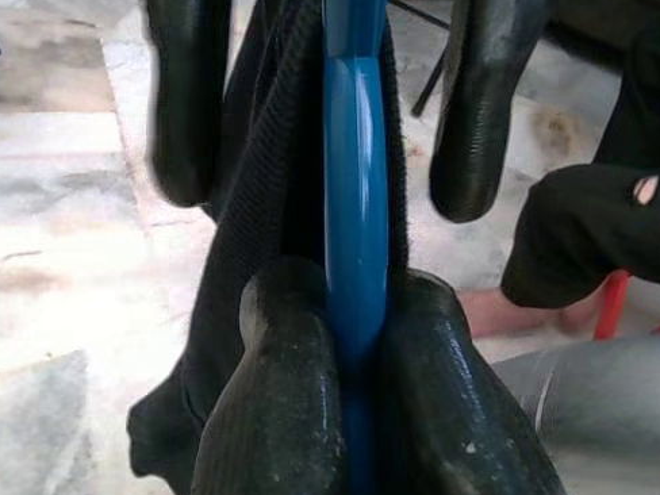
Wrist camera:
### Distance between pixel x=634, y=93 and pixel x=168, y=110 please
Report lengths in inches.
~38.1 inches

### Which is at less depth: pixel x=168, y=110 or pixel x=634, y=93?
pixel x=168, y=110

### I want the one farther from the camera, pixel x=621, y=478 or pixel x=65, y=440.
pixel x=65, y=440

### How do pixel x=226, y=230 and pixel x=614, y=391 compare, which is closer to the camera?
pixel x=226, y=230

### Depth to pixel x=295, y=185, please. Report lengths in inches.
~4.0 inches

